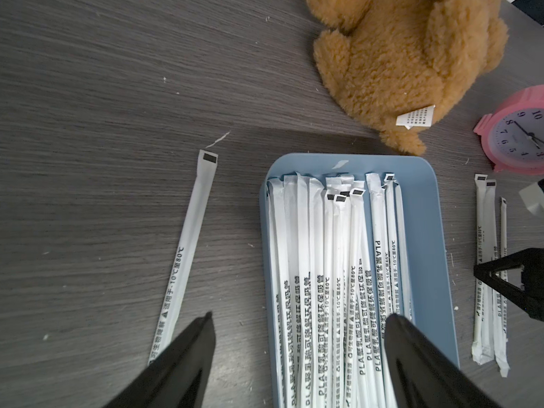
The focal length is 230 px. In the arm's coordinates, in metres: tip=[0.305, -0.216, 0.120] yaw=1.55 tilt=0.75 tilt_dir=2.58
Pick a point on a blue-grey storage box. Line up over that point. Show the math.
Blue-grey storage box: at (415, 176)
Going straight down, the gripper lands at: (237, 285)
Gap right in the picture ≈ 0.180 m
Gap up in the picture ≈ 0.097 m
Picture right, in the arm's axes = (cos(yaw), sin(yaw)) = (cos(1.55), sin(1.55)) = (0.021, 1.000)
Picture up, in the arm's axes = (-sin(yaw), cos(yaw)) = (-1.000, 0.021)
Move = gap right × picture right + gap up × picture up = 0.180 × (0.021, 1.000) + 0.097 × (-1.000, 0.021) = (-0.093, 0.182) m
Target = tip + move = (0.305, -0.216) + (-0.093, 0.182) = (0.212, -0.034) m
Length of the move = √((-0.093)² + 0.182²) = 0.204 m
Lined up before the move (within 0.02 m)? 0.204 ≥ 0.02, so no
